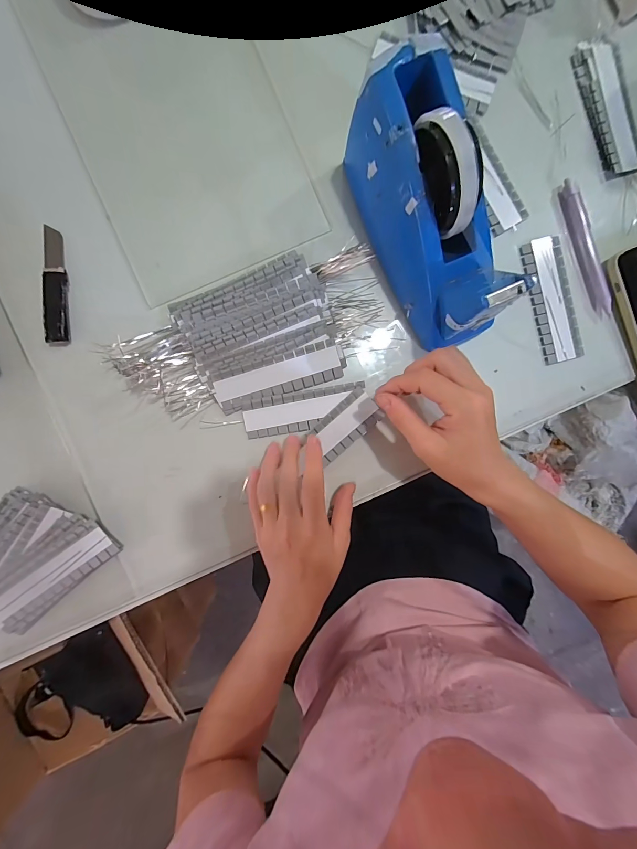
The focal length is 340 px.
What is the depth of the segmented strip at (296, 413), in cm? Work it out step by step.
Edges: (242, 415), (365, 386)
True size across the view ≈ 12.8 cm
Size in the image = √((365 - 242)² + (415 - 386)²) = 126 px
Depth = focal length × true size / size in the image = 340 × 12.8 / 126 = 34.5 cm
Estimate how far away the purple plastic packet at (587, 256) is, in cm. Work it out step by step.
Edges: (565, 180), (603, 315)
True size across the view ≈ 14.0 cm
Size in the image = √((603 - 565)² + (315 - 180)²) = 140 px
Depth = focal length × true size / size in the image = 340 × 14.0 / 140 = 34.0 cm
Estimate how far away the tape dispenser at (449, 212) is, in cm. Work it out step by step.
Edges: (374, 60), (476, 337)
True size across the view ≈ 25.2 cm
Size in the image = √((476 - 374)² + (337 - 60)²) = 295 px
Depth = focal length × true size / size in the image = 340 × 25.2 / 295 = 29.0 cm
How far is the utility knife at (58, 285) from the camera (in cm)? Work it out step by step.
Edges: (53, 228), (57, 346)
True size across the view ≈ 11.5 cm
Size in the image = √((57 - 53)² + (346 - 228)²) = 118 px
Depth = focal length × true size / size in the image = 340 × 11.5 / 118 = 33.1 cm
